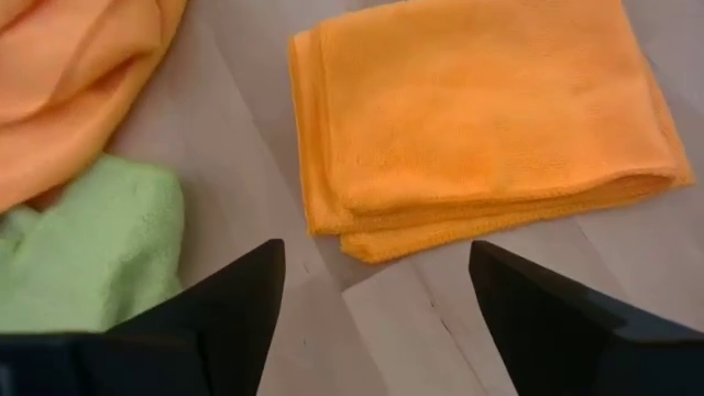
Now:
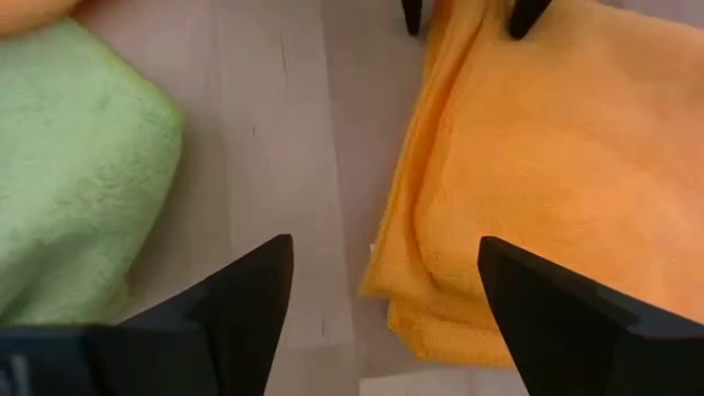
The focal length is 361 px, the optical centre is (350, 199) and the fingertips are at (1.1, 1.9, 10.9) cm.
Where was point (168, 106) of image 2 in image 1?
[167, 173]
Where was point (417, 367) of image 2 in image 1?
[376, 272]
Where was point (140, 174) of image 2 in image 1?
[164, 212]
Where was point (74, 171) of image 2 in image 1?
[129, 224]
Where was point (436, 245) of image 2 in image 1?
[346, 192]
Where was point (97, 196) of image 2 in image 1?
[144, 230]
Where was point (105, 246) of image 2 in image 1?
[158, 258]
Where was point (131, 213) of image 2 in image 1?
[165, 234]
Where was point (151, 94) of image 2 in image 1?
[156, 172]
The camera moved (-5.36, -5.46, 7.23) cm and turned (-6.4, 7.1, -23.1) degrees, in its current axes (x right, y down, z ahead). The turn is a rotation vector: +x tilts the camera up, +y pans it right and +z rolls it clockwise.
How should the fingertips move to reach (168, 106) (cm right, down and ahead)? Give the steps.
Match in image 1: (167, 173)
Lens distortion: small
With the camera's turn undone = (167, 173) rotated by (6.4, -7.1, 23.1) degrees = (139, 43)
Shift in y = 43 - 106 = -63 px
Pixels from centre = 43 - 199 = -156 px
Depth = (focal length * move down - pixels from centre * move ahead) / shift = (361 * (-5.46) - (-156) * 7.23) / (-63) = (-1971.06 - (-1127.88)) / (-63) = -843.18 / (-63) = 13.4 cm
Right of the camera = (x - centre x) * depth / focal length = (168 - 350) * 13.4 / 361 = -6.8 cm
Down from the camera = (y - centre y) * depth / focal length = (106 - 199) * 13.4 / 361 = -3.5 cm
From the fingertips = (right, down, depth) - fingertips = (-6.8, -3.5, 13.4) - (1.1, 1.9, 10.9) = (-7.9, -5.4, 2.5) cm
Would the fingertips close on that exact spot? no
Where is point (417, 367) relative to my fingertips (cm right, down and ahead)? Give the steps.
Match in image 1: (376, 272)
Lens distortion: small
With the camera's turn undone = (376, 272) rotated by (6.4, -7.1, 23.1) degrees = (310, 227)
Shift in y = 227 - 367 = -140 px
Pixels from centre = 227 - 199 = 28 px
Depth = (focal length * move down - pixels from centre * move ahead) / shift = (361 * (-5.46) - 28 * 7.23) / (-140) = (-1971.06 - 202.44) / (-140) = -2173.5 / (-140) = 15.5 cm
Right of the camera = (x - centre x) * depth / focal length = (417 - 350) * 15.5 / 361 = 2.9 cm
Down from the camera = (y - centre y) * depth / focal length = (367 - 199) * 15.5 / 361 = 7.2 cm
From the fingertips = (right, down, depth) - fingertips = (2.9, 7.2, 15.5) - (1.1, 1.9, 10.9) = (1.8, 5.3, 4.6) cm
Would the fingertips close on that exact spot? no
